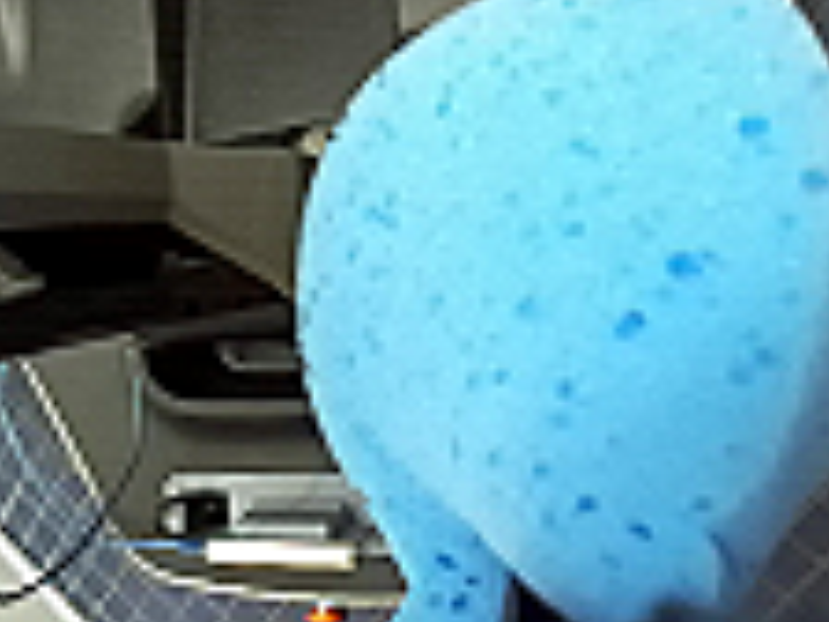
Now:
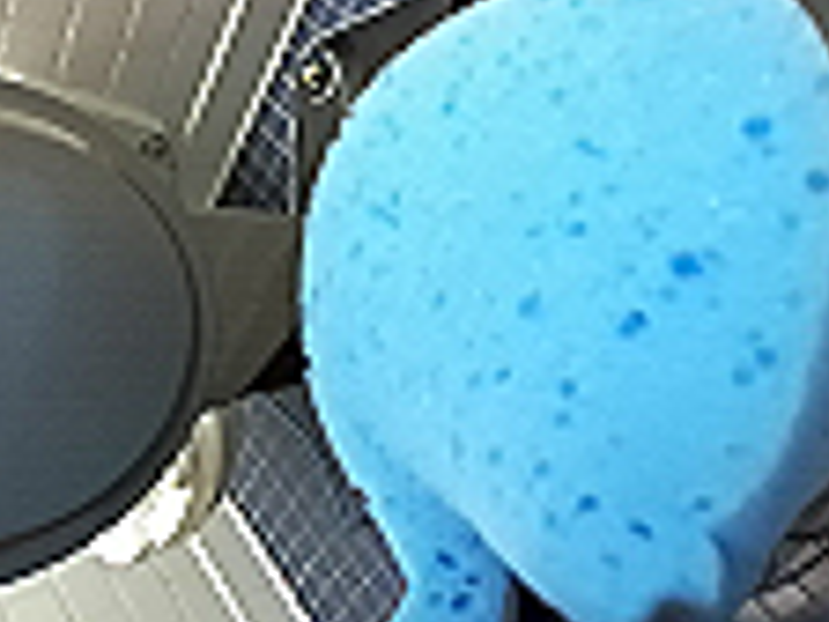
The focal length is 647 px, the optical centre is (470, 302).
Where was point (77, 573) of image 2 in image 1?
out of view
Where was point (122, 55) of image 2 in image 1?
out of view
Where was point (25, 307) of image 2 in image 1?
out of view
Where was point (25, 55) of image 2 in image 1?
out of view
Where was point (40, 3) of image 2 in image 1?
out of view
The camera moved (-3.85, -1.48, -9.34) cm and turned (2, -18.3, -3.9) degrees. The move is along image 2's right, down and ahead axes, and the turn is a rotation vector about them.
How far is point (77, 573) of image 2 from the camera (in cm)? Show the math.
In image 1: out of view, so can't triangulate
Depth ~ 114.8 cm
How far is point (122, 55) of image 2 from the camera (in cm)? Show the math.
In image 1: out of view, so can't triangulate
Depth ~ 110.3 cm
